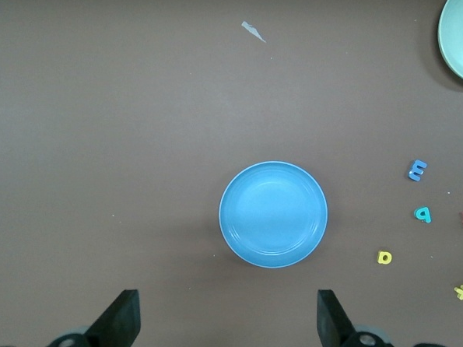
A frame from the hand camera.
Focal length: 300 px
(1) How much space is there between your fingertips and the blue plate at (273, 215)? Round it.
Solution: 0.41 m
